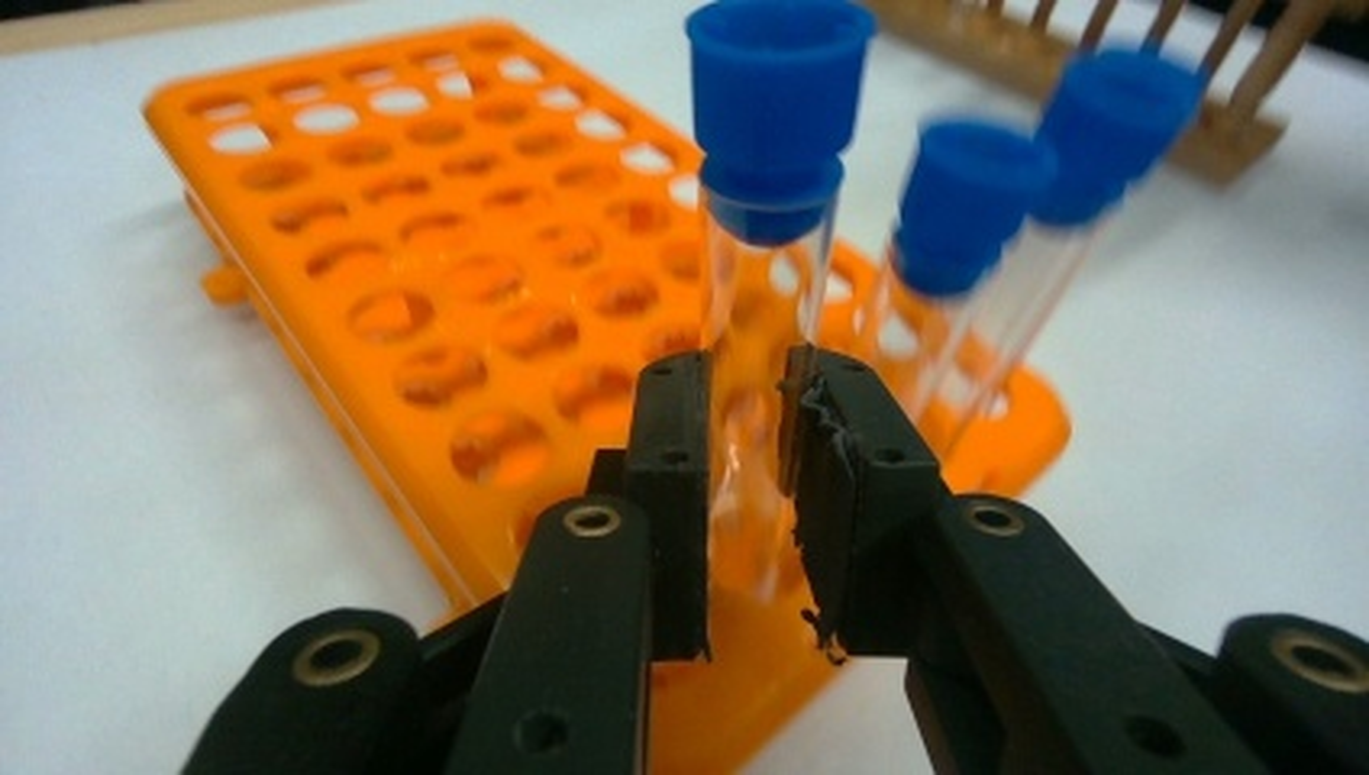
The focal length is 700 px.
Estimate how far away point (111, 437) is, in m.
0.182
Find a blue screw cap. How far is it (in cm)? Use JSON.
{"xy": [983, 175], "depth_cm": 7.9}
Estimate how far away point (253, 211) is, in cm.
17.1
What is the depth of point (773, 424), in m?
0.077
